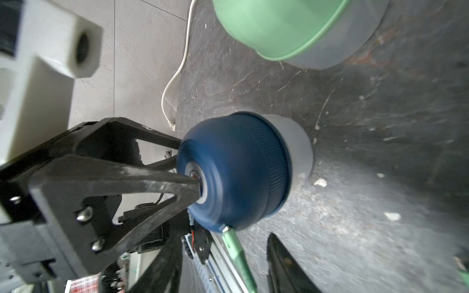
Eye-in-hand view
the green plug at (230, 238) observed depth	4 inches
